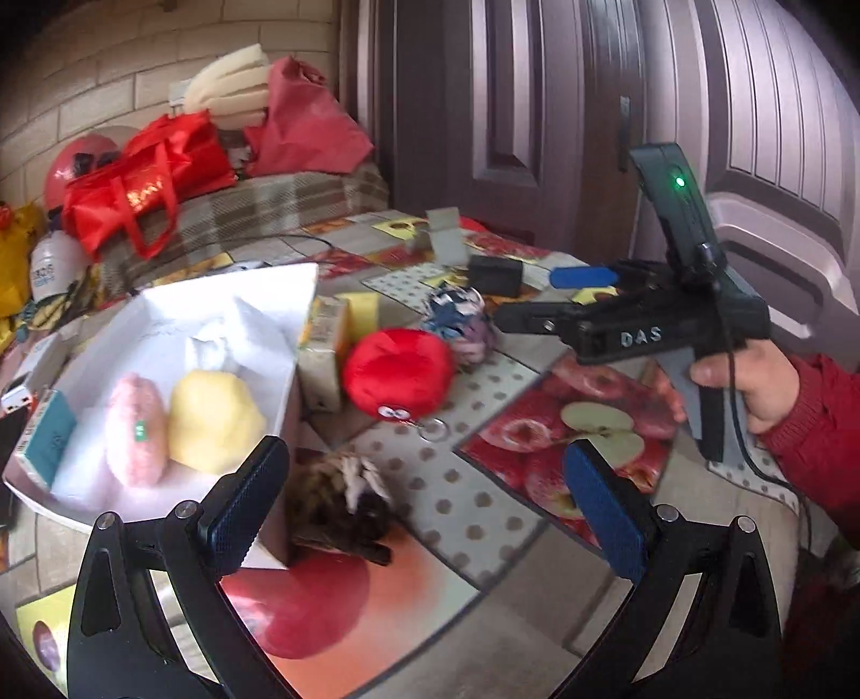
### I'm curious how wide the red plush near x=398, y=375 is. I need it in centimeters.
Approximately 6.2 centimeters.

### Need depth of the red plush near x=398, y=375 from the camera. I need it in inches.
About 7.2 inches from the camera.

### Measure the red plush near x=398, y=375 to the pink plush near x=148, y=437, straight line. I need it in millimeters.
I get 150 millimeters.

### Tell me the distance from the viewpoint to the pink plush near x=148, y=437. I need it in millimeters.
Somewhere near 128 millimeters.

